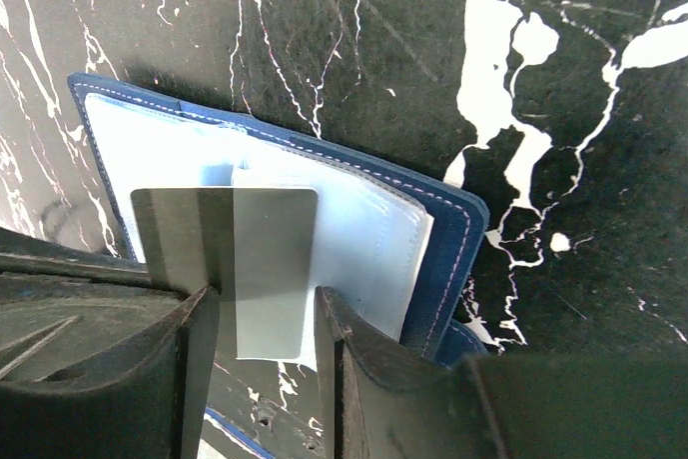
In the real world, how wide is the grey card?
53 millimetres
